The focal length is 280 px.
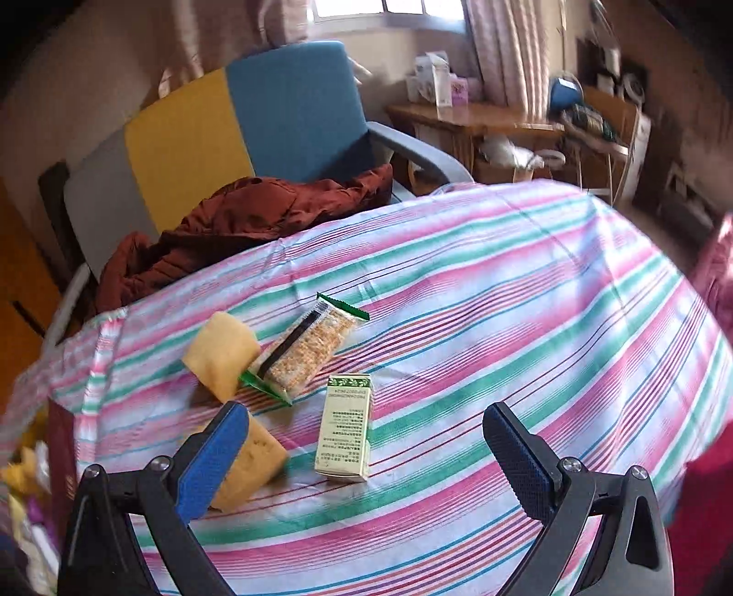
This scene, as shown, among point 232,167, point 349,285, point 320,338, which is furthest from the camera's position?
point 232,167

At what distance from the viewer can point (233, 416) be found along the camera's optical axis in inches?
3.80

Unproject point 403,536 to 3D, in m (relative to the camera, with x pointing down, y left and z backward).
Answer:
(0.142, -0.025, -0.145)

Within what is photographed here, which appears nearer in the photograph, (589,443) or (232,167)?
(589,443)

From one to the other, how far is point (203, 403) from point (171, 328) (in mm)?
135

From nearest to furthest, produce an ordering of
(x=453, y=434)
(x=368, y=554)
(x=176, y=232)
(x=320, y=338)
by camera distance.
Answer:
(x=368, y=554) → (x=453, y=434) → (x=320, y=338) → (x=176, y=232)

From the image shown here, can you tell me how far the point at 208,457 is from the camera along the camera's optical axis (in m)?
0.074

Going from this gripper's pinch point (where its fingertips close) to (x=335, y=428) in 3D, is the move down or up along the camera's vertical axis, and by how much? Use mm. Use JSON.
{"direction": "down", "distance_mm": 34}

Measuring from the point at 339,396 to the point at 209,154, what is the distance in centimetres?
84.4

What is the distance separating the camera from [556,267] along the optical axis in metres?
0.274

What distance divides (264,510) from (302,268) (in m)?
0.256

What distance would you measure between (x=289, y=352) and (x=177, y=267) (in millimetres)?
365

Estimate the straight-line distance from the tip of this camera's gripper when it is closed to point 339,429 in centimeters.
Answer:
5.8

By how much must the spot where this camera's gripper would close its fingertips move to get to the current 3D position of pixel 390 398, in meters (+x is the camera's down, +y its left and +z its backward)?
(0.024, -0.019, -0.087)

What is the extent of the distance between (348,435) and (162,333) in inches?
11.25

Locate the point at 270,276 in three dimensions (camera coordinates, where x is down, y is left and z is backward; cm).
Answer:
(-5.4, 11.4, -32.5)

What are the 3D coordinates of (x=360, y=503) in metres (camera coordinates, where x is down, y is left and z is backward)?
(0.125, 0.003, -0.165)

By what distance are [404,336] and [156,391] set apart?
0.272m

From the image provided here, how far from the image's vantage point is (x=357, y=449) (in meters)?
0.164

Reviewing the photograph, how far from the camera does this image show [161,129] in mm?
538

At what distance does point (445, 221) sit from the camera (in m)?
0.349

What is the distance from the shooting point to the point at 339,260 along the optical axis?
326 millimetres

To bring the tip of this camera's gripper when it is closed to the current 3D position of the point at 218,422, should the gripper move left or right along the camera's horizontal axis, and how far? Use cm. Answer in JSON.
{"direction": "left", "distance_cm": 5.5}

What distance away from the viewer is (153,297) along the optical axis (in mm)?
351

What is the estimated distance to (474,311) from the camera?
25.2cm

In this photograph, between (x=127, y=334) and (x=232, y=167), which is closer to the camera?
(x=127, y=334)

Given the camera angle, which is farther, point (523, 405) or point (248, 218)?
point (248, 218)
